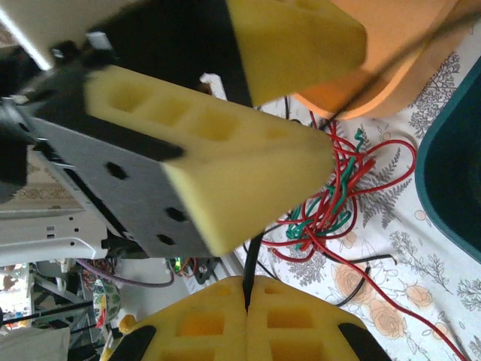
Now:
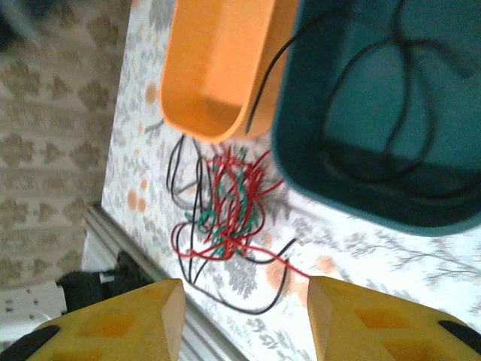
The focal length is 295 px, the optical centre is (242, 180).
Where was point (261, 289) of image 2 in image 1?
[324, 284]
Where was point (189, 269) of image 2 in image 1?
hidden
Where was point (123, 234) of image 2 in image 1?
hidden
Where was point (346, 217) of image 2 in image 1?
[474, 258]
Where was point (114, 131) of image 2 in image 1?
hidden
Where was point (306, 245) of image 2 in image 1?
[400, 265]
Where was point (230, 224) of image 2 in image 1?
[319, 220]
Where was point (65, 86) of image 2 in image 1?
out of view
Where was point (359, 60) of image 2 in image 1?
out of view
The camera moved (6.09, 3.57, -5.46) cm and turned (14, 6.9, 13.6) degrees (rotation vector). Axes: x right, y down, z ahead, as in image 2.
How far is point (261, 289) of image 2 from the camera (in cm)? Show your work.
Same point in image 1: (324, 284)
Lens distortion: small
Without the rotation = (324, 284) rotated by (-14, -6.9, -13.6) degrees = (327, 347)
Shift in x = 327 - 261 = 66 px
Pixels from centre = 327 - 242 = 85 px
Depth = (focal length * move right - pixels from centre * move ahead) / shift = (295 * 6.09 - 85 * (-5.46)) / 66 = (1796.55 - (-464.1)) / 66 = 2260.65 / 66 = 34.3 cm
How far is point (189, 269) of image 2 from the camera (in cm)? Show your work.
Same point in image 1: hidden, so can't triangulate
Depth ~ 42.9 cm
